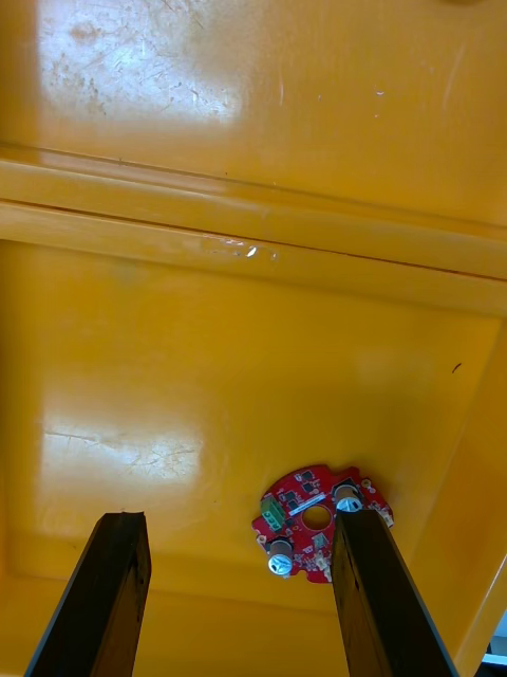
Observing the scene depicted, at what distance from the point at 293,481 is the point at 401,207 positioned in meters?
0.185

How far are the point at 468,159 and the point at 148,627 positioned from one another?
0.370 m

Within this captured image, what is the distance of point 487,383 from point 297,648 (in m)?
0.237

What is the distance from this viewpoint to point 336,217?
0.163 meters

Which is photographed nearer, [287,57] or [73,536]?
[287,57]

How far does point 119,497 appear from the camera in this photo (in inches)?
11.45

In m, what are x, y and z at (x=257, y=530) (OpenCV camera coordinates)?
(0.010, 0.142, 0.291)

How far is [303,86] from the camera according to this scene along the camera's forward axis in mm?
205

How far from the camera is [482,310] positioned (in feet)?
0.573

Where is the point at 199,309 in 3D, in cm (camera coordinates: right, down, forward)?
(-2.6, -1.1, 24.2)

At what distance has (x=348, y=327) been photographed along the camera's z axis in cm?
24.5

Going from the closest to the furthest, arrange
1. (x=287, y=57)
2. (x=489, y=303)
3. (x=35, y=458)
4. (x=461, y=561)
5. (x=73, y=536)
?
(x=489, y=303) < (x=287, y=57) < (x=461, y=561) < (x=35, y=458) < (x=73, y=536)

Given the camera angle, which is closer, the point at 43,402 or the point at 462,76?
the point at 462,76

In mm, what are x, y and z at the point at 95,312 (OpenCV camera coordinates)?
(-87, -9, 245)

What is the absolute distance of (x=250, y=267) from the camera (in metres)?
0.171

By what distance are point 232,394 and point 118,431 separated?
0.080m

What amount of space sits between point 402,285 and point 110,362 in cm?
17.5

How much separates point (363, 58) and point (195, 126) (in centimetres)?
8.8

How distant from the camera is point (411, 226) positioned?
163 millimetres

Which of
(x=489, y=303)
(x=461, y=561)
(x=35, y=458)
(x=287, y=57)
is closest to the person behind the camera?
(x=489, y=303)

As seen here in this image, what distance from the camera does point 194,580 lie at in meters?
0.316

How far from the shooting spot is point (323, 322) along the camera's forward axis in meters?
0.244

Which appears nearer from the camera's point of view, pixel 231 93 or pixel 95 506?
pixel 231 93
